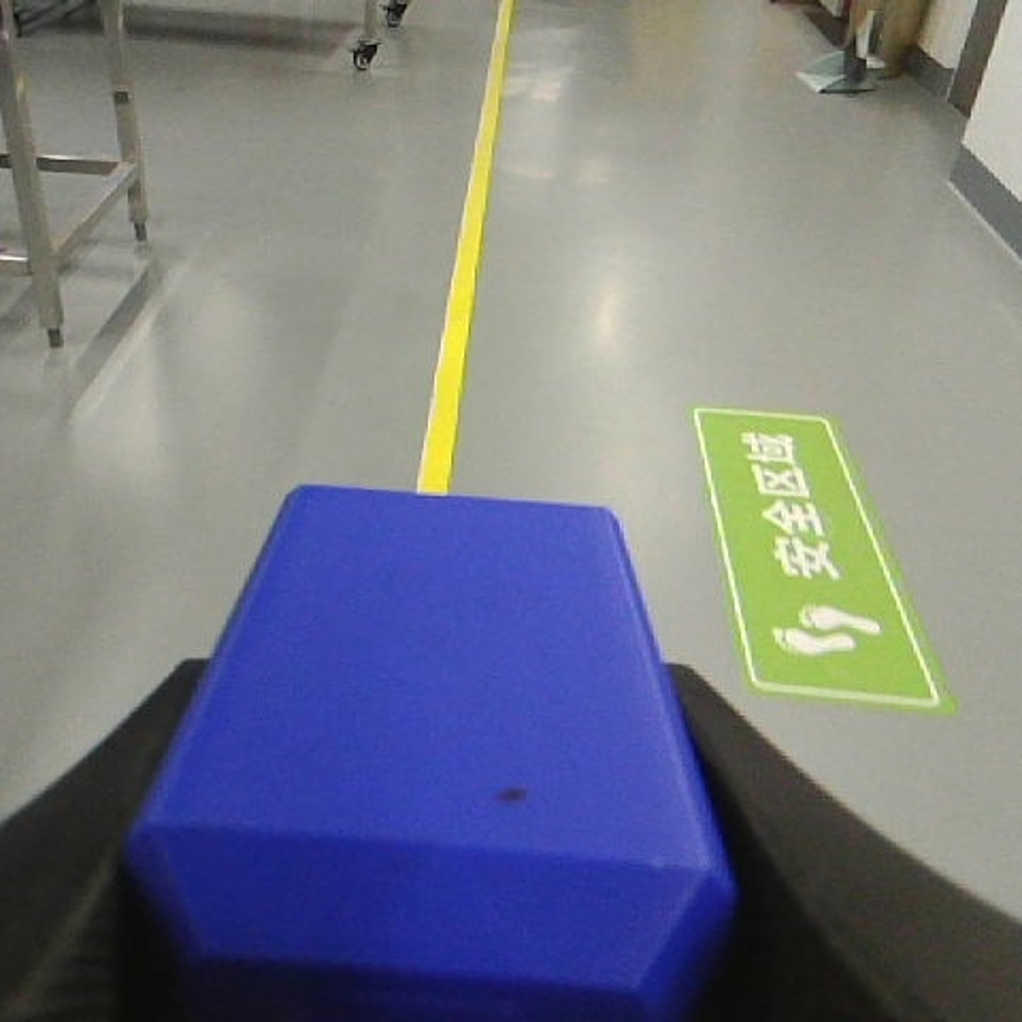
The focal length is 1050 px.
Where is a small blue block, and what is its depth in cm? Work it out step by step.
Location: (429, 810)
Endpoints: (169, 754), (693, 754)
Span in pixels = 693 − 169 = 524 px
Physical span ≈ 4.6 cm
Distance = focal length × physical span / span in pixels = 1050 × 4.6 / 524 = 9.2 cm
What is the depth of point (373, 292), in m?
2.467
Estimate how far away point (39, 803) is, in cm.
9.3
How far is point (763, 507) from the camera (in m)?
1.848
